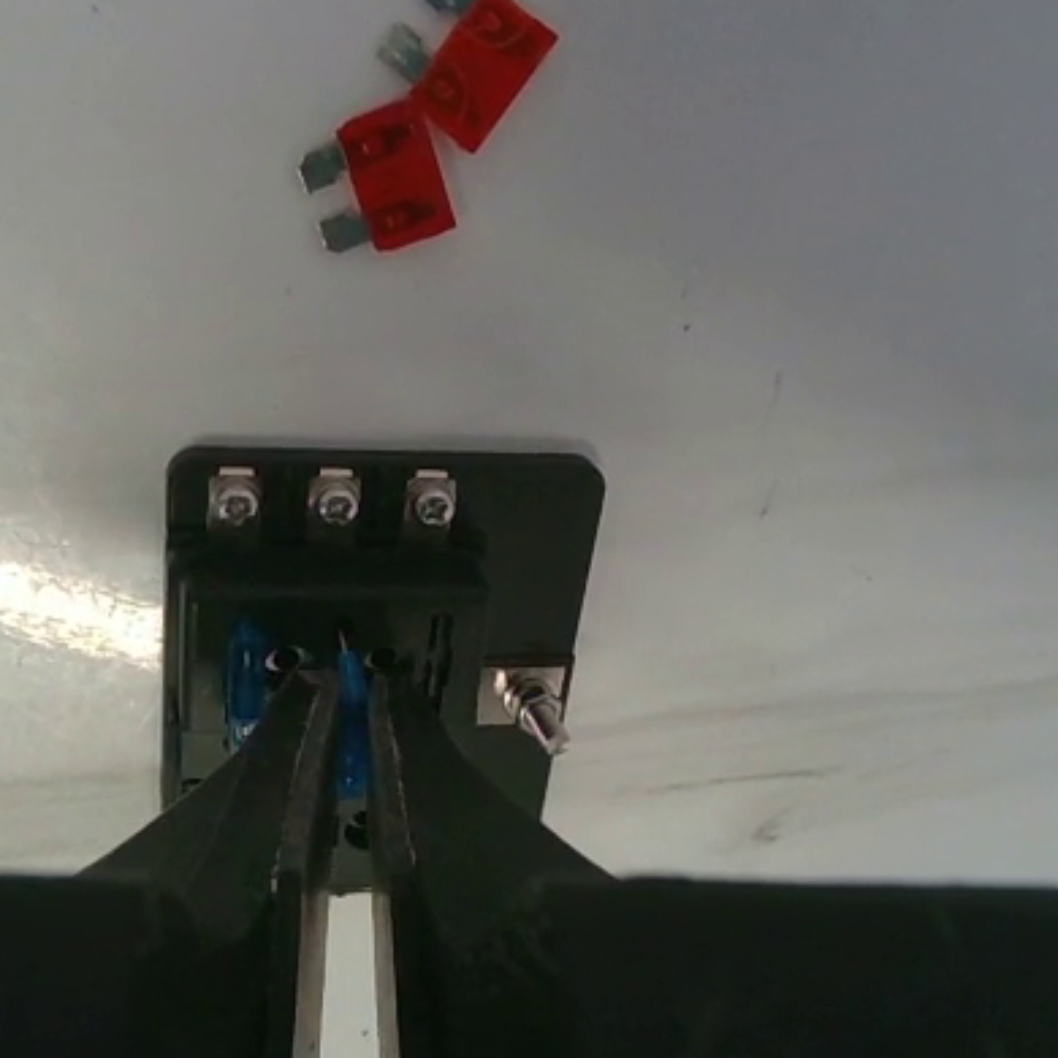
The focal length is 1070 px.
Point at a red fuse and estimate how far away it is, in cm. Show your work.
Position in the image: (383, 147)
Opposite edges: (352, 119), (398, 247)
Apparent size = sqrt((398 - 352)^2 + (247 - 119)^2) = 136 px
Physical size: about 1.8 cm
Distance = focal length * physical size / apparent size = 1070 * 1.8 / 136 = 14.2 cm
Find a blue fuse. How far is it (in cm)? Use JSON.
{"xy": [245, 657], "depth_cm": 15.5}
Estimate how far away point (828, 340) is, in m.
0.177
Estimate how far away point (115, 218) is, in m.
0.147
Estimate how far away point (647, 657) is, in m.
0.198
